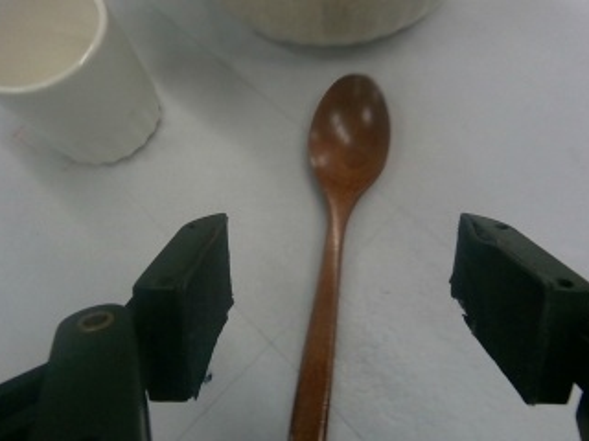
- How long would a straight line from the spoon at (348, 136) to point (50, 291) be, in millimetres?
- 168 millimetres
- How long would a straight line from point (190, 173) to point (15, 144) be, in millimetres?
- 106 millimetres
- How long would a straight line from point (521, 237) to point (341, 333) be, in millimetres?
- 117 millimetres
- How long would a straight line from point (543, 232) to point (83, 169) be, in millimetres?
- 244 millimetres
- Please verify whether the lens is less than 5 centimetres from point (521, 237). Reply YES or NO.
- NO
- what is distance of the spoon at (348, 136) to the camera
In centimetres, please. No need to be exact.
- 20 centimetres
